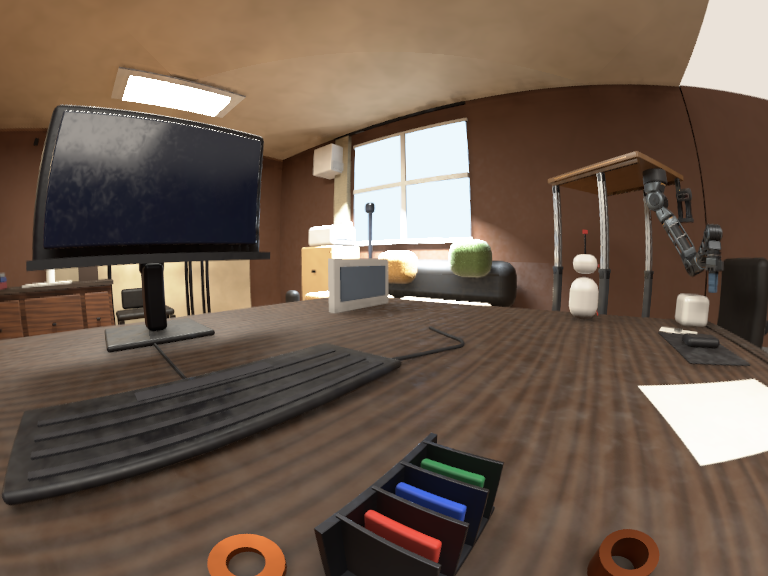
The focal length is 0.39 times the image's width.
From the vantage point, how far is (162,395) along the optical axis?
399mm

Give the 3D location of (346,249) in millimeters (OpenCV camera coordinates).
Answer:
(-497, -510, 3944)

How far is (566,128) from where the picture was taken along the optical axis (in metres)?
2.437

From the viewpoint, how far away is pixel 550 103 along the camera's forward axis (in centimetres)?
248.4

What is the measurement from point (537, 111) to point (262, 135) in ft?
12.508

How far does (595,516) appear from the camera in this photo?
0.622 ft

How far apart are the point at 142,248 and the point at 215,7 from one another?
6.787ft

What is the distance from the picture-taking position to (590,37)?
4.817 ft

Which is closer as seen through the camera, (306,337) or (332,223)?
(306,337)

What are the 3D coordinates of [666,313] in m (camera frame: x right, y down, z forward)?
(2.747, 0.248, 2.002)

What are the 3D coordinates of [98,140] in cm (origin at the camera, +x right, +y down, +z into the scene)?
(-89.2, -46.1, 55.2)

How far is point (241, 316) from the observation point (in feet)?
4.262

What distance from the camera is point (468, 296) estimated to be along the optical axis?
2.950 meters

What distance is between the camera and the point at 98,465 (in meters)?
0.193

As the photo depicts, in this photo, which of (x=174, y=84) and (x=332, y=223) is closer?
(x=174, y=84)

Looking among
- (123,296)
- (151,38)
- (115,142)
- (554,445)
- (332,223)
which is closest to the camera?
(554,445)

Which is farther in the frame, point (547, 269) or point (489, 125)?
point (489, 125)

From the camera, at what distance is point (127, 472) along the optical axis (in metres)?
0.212

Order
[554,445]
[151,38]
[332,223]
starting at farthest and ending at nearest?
[332,223], [151,38], [554,445]

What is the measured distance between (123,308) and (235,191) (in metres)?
3.167

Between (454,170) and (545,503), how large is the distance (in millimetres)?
3456

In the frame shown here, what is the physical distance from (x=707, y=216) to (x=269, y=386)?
11.935 ft

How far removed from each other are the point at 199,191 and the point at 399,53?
7.866 ft
